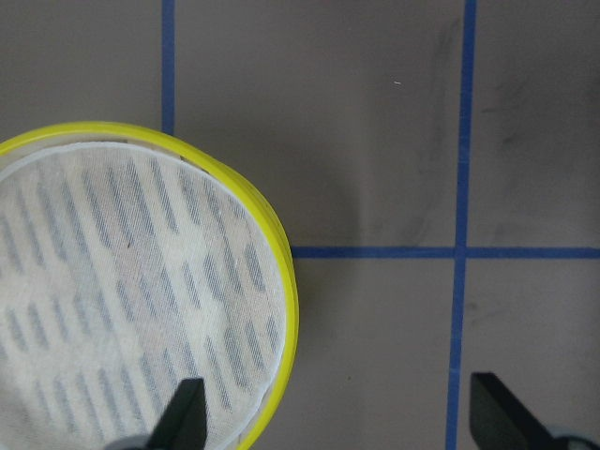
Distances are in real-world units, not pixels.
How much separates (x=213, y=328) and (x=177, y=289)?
38mm

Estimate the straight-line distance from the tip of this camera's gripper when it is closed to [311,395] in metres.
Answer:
0.274

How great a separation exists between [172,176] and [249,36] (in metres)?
0.168

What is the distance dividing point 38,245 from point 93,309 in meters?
0.059

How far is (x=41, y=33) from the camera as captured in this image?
38.7 cm

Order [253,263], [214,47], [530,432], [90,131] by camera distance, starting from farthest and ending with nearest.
[214,47]
[253,263]
[90,131]
[530,432]

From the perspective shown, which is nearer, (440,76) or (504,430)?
(504,430)

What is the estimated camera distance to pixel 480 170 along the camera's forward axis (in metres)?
0.407

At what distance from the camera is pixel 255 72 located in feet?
1.300

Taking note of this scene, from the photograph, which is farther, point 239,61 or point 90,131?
point 239,61

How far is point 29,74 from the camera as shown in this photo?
0.388 metres

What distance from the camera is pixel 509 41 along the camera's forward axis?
1.323 feet

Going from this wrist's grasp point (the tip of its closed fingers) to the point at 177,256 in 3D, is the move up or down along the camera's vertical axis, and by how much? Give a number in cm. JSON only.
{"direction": "up", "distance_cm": 3.5}

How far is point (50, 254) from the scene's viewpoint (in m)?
0.308

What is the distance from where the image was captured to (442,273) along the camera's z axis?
41.0 cm

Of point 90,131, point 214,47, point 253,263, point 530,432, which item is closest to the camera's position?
point 530,432

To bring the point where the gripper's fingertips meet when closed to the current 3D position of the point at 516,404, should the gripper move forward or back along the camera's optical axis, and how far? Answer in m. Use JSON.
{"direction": "back", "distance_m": 0.037}

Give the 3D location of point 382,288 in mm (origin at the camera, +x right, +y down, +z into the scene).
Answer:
(72, 62, 409)

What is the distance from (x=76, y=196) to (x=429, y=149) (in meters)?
0.300

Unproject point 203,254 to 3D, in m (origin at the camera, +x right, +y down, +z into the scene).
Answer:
(-0.073, 0.023, 0.312)

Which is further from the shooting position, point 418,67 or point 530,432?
point 418,67

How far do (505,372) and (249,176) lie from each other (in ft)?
1.016

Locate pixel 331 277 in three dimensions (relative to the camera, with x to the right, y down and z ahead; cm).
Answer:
(2.4, 5.2, 40.7)

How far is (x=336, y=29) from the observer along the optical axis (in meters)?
0.397

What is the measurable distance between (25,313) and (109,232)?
0.081 m

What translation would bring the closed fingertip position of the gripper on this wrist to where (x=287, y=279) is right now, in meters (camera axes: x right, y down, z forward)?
(-0.022, -0.023, 0.115)

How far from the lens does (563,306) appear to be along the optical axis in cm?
41.8
